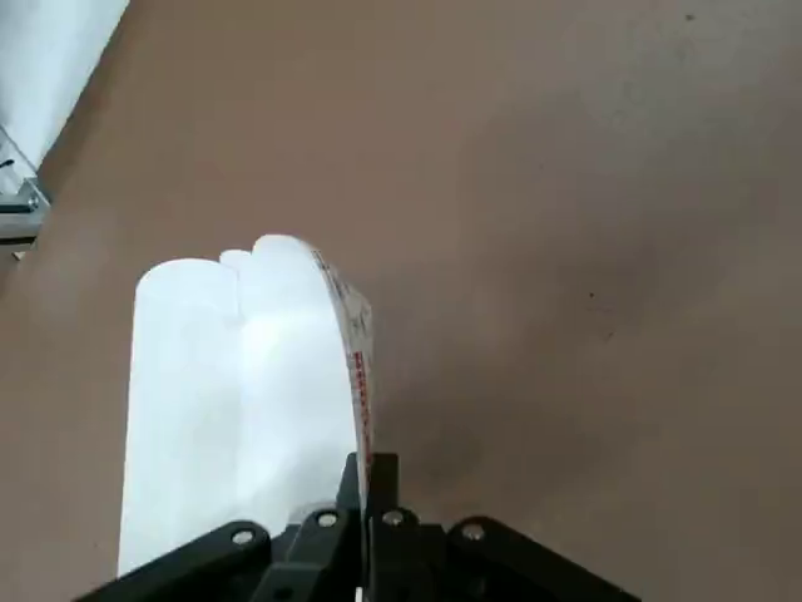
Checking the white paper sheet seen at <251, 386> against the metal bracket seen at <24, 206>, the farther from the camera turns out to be the metal bracket.
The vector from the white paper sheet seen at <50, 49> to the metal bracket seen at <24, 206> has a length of 0.134m.
